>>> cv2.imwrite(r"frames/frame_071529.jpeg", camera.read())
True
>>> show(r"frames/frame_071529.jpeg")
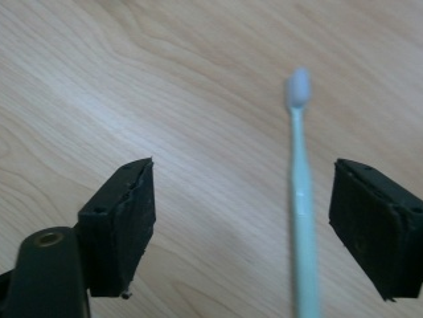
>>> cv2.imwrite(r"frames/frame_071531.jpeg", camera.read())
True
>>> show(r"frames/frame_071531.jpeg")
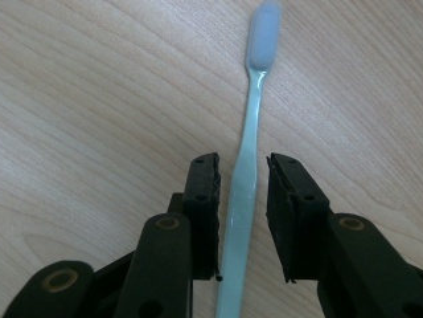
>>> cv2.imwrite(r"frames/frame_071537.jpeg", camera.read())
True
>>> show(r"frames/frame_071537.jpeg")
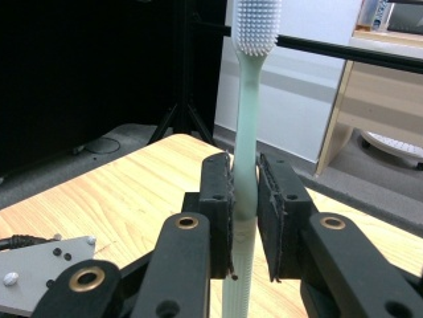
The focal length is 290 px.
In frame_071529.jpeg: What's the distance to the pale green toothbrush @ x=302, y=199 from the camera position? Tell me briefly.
Close to 18.0cm.
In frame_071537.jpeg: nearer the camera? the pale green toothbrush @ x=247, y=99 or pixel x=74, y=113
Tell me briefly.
The pale green toothbrush @ x=247, y=99, by the look of it.
